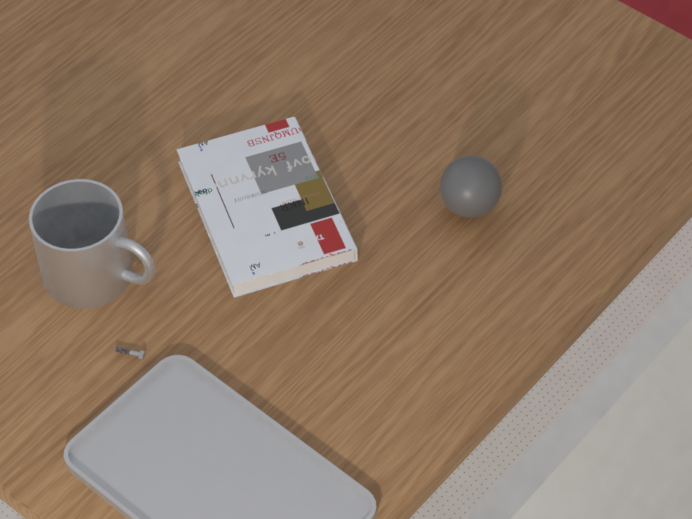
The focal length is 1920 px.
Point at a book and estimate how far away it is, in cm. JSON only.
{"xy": [266, 206], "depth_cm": 190.7}
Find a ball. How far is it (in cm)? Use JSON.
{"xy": [471, 186], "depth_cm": 187.2}
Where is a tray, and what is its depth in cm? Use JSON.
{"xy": [205, 455], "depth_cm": 174.7}
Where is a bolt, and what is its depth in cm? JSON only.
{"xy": [131, 352], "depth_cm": 181.7}
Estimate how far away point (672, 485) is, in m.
1.39
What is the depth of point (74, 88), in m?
2.04
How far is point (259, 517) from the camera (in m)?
1.71
